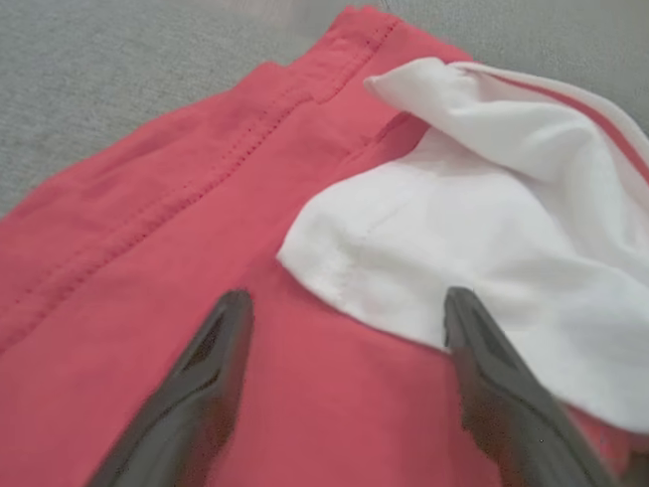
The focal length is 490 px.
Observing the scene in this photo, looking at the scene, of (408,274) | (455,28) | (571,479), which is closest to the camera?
(571,479)

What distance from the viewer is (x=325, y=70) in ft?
0.640

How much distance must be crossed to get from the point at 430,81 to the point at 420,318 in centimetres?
7.9

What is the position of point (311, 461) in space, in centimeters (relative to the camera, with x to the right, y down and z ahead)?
(-0.2, 4.2, 9.1)

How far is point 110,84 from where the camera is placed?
0.158 m

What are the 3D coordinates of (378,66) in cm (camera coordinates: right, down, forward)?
(2.3, -7.3, 20.4)

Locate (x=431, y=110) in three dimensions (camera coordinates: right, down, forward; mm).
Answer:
(33, -40, 149)

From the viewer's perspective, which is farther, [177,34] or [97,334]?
[177,34]

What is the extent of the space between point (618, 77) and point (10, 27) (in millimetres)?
512

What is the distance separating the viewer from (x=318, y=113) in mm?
164

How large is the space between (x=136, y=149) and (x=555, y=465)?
12.6 centimetres

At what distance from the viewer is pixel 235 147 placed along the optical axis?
0.487ft

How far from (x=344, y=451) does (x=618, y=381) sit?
5.8 cm

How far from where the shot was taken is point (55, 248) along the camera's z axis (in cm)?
11.0

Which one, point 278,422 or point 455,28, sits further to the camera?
point 455,28

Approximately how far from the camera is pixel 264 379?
0.101m

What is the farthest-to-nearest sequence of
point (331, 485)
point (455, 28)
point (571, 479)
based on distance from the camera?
1. point (455, 28)
2. point (331, 485)
3. point (571, 479)

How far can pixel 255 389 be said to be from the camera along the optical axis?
0.100 meters

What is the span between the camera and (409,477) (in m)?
0.091

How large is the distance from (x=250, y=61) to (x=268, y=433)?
156 millimetres

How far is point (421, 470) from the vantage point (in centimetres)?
9.2

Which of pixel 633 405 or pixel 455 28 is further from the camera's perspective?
pixel 455 28

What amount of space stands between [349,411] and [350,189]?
6.2 cm
